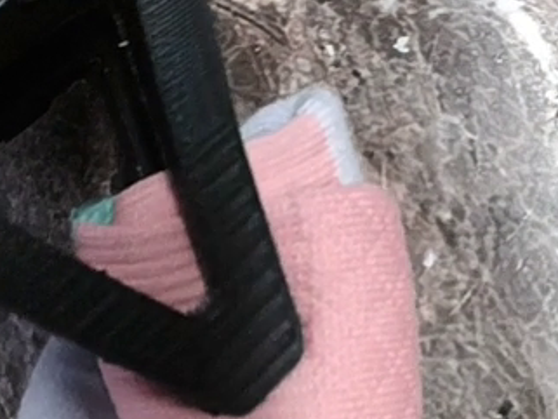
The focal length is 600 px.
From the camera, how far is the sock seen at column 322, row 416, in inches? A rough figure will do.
Looks like 3 in.
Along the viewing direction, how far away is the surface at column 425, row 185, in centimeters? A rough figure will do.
It's 12 cm away.
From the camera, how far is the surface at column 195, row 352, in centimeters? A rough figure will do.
Close to 8 cm.
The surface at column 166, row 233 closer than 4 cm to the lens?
no
